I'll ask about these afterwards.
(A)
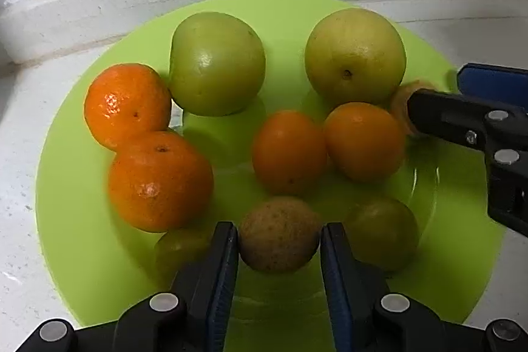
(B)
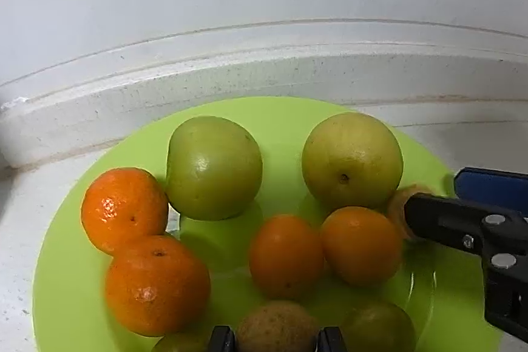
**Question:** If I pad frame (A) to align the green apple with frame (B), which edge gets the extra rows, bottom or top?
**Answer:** Top.

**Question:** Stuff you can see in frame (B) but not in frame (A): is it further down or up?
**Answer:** Up.

